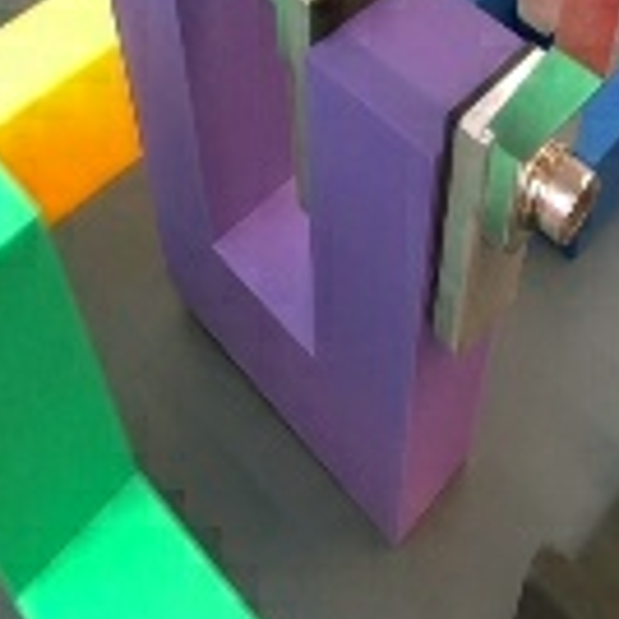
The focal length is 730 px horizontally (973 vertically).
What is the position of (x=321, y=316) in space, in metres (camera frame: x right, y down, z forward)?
(0.003, 0.001, 0.177)

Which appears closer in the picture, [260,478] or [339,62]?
[339,62]

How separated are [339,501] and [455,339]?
72mm

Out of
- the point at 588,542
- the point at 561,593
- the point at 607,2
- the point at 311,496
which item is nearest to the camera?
the point at 607,2

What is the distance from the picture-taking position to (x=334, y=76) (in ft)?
0.440

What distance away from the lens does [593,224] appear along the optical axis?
0.780ft

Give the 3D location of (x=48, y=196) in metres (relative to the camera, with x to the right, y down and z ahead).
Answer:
(-0.090, -0.029, 0.260)

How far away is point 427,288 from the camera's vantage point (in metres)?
0.141

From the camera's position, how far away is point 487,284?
13.6 centimetres

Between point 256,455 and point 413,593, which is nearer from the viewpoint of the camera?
point 413,593

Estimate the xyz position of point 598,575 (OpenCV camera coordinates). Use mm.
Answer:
(72, 50, 173)

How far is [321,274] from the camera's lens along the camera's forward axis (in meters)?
0.169

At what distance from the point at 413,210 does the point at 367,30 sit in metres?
0.029

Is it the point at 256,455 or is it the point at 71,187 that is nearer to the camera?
the point at 256,455

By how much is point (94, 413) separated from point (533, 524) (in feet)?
0.381

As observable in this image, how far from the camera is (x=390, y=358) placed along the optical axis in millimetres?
160

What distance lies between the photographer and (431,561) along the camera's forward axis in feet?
0.609

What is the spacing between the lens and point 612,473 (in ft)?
0.639

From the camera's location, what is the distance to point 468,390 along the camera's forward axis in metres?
0.187

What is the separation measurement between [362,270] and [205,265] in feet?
0.262

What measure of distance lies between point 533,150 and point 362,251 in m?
0.047

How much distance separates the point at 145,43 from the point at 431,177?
0.322 feet

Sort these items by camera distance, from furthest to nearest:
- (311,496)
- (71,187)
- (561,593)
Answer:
(71,187), (311,496), (561,593)
